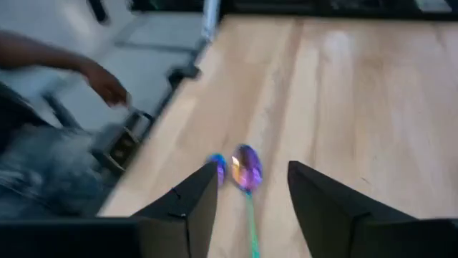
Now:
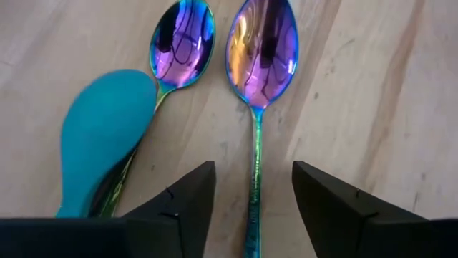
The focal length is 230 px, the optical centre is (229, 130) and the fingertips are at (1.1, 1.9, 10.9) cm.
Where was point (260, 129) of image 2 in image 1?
[251, 199]
